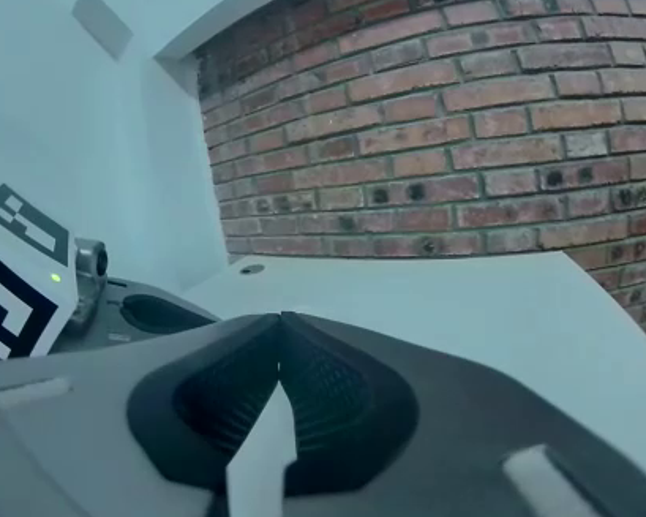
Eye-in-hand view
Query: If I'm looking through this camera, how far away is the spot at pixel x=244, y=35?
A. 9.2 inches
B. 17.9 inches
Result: B
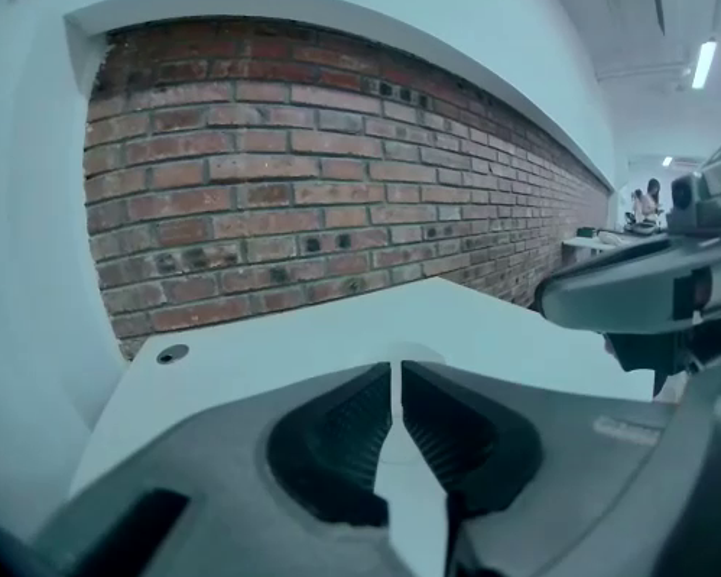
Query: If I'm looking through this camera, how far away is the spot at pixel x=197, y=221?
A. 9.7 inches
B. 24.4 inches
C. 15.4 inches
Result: C
